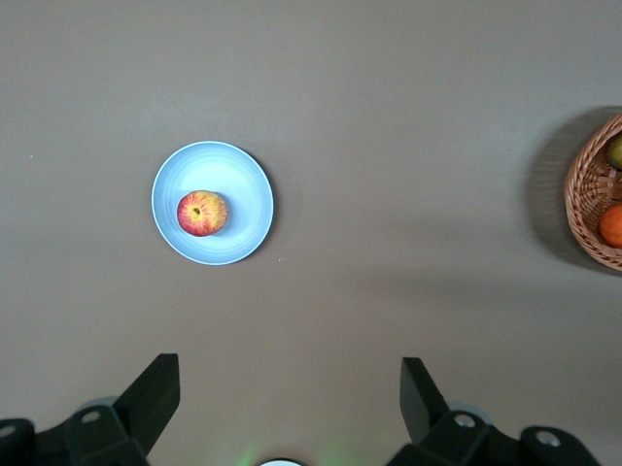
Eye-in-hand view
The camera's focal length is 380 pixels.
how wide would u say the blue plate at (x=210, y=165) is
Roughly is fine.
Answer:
Just about 199 millimeters.
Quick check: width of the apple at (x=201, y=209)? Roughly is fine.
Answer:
I'd put it at 75 millimeters.
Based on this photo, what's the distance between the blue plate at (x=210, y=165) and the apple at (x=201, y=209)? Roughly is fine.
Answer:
87 millimeters
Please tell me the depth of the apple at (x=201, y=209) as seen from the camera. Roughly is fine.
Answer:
It's roughly 564 millimeters from the lens.
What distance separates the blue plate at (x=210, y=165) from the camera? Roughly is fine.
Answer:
Depth: 610 millimeters.
